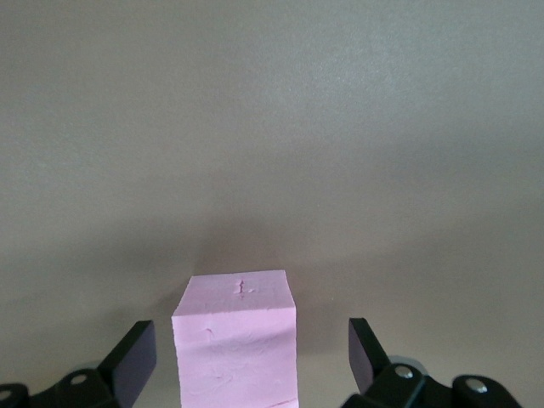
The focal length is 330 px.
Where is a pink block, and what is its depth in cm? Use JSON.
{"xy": [233, 319], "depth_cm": 16.8}
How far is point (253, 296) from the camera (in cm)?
18.5
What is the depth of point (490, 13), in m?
0.209
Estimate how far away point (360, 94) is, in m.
0.212
